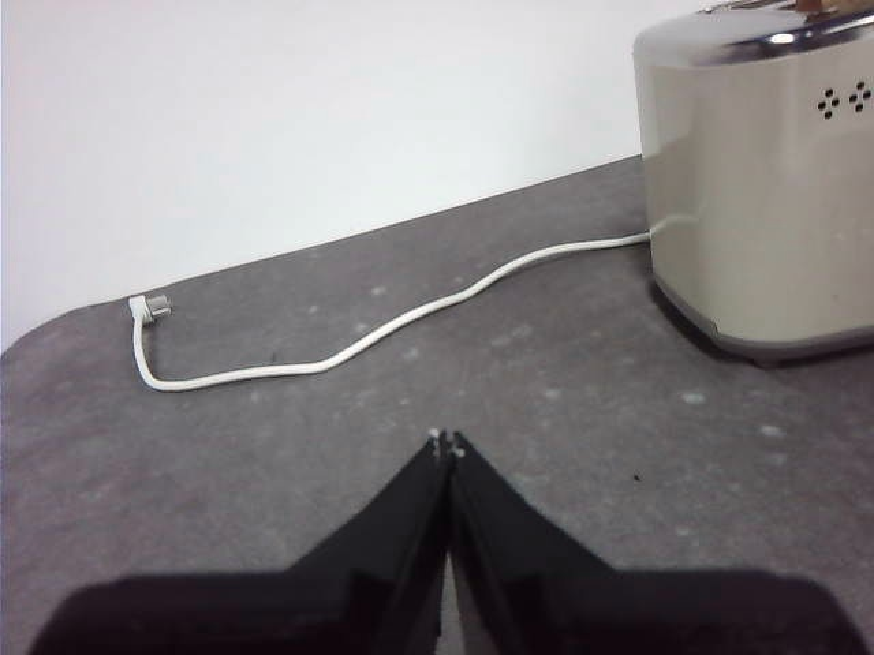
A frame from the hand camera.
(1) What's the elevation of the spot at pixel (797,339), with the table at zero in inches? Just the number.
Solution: 1.2
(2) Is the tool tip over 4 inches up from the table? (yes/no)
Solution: yes
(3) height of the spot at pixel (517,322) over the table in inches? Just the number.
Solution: 0.0
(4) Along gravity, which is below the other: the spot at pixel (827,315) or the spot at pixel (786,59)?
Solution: spot at pixel (827,315)
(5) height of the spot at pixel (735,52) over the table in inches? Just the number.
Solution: 7.1
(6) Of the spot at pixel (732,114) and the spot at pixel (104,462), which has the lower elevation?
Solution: spot at pixel (104,462)
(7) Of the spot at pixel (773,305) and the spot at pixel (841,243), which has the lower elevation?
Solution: spot at pixel (773,305)
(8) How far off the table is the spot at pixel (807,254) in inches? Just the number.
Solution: 3.2
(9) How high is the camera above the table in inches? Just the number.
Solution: 9.2
